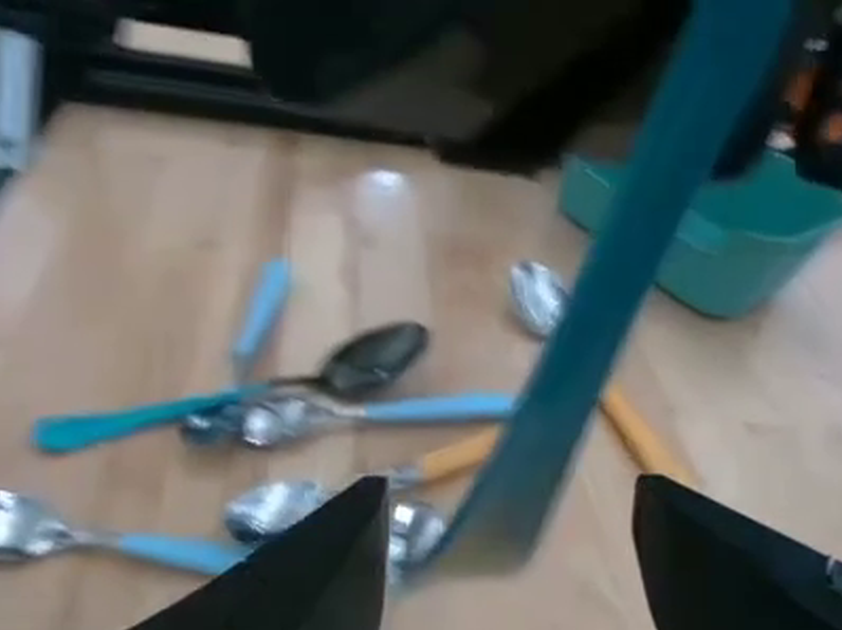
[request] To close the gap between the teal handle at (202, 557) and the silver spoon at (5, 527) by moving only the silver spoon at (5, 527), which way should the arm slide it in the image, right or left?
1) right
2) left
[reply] 1
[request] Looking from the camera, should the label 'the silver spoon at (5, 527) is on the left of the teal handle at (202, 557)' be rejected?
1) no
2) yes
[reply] 1
